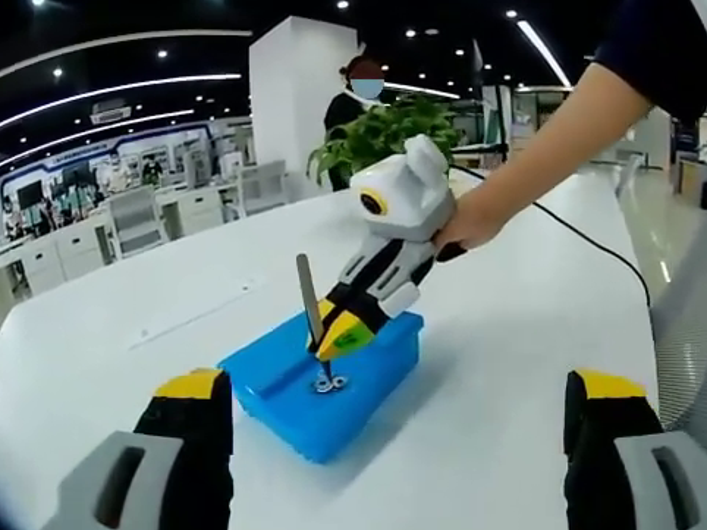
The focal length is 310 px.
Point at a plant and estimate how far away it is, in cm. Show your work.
Location: (355, 146)
Edge pixels: (317, 148), (450, 125)
Size in the image = sqrt((450 - 317)^2 + (148 - 125)^2) = 135 px
Physical size ≈ 35.3 cm
Depth = focal length * physical size / size in the image = 310 * 35.3 / 135 = 81.1 cm
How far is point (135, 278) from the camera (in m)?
0.541
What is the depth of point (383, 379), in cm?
24.1
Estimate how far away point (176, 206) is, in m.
2.127
